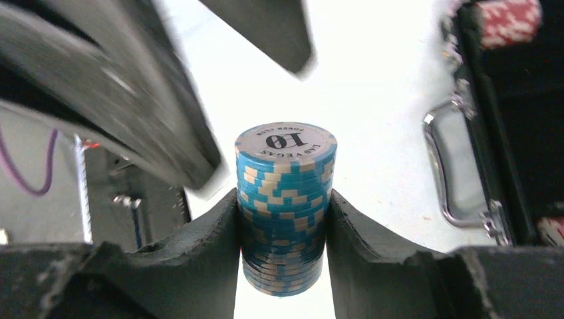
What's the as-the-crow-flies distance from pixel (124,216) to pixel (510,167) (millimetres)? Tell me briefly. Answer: Roughly 372 millimetres.
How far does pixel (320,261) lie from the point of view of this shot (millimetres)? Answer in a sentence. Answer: The camera is 127 millimetres from pixel (320,261).
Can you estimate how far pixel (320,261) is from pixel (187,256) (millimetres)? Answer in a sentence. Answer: It comes to 74 millimetres.
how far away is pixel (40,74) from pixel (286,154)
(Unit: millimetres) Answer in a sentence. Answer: I'd say 69 millimetres.
